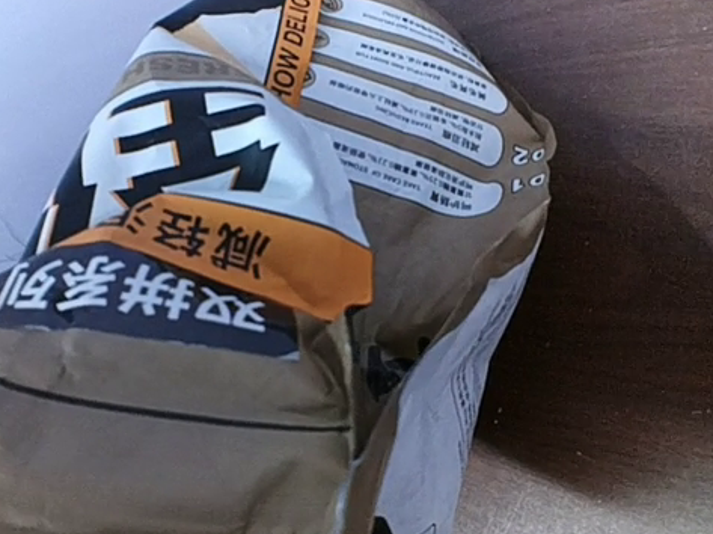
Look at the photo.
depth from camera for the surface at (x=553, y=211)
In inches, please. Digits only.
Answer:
9.0
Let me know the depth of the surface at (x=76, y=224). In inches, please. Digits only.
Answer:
3.7
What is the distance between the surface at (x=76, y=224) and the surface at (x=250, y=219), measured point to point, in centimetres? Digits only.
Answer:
3.8
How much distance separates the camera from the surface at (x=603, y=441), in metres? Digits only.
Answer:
0.188
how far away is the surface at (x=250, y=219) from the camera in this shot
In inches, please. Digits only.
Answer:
3.7
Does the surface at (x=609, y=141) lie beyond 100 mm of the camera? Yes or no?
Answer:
yes
